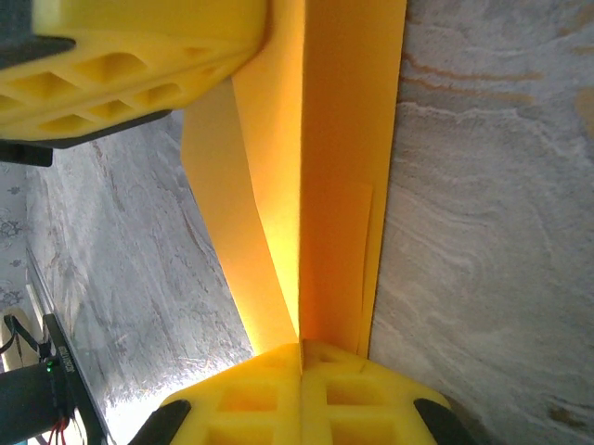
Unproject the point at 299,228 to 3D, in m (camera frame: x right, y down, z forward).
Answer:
(0.000, 0.001, 0.084)

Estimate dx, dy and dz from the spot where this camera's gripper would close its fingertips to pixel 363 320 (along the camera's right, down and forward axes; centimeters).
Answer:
(1.4, -1.3, -1.0)

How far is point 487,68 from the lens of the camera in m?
0.06

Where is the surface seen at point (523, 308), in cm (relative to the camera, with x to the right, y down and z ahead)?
(3.8, 1.4, 6.1)

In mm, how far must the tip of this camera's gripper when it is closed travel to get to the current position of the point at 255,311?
27

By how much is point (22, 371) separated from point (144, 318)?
0.23 meters

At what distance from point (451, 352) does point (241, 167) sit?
76 millimetres

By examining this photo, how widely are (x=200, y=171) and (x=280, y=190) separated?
0.191 feet

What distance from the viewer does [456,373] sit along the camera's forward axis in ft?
0.23

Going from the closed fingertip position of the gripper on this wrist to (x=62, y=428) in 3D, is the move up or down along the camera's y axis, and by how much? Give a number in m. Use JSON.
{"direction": "down", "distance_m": 0.146}

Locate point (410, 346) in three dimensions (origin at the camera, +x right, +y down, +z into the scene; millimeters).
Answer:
(24, 26, 77)

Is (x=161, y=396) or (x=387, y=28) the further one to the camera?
(x=161, y=396)

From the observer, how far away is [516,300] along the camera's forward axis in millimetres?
61

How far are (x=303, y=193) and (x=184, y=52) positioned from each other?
37 mm

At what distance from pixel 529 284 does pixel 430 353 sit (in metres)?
0.02

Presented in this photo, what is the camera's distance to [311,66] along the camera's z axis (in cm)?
7.3

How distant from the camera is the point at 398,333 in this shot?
7.9cm

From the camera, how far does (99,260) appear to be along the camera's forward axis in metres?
0.25

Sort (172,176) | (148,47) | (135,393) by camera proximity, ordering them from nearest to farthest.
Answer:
(148,47)
(172,176)
(135,393)

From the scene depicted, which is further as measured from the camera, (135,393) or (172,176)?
(135,393)

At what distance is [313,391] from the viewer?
6.7 cm

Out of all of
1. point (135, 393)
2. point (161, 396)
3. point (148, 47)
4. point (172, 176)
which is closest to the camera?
point (148, 47)

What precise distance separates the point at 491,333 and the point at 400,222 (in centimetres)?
2.7

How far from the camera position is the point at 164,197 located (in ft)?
0.55

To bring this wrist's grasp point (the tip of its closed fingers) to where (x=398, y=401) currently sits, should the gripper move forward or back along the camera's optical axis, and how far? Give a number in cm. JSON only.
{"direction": "back", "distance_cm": 3.0}

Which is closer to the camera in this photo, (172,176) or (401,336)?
(401,336)

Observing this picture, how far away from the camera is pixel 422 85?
7.2cm
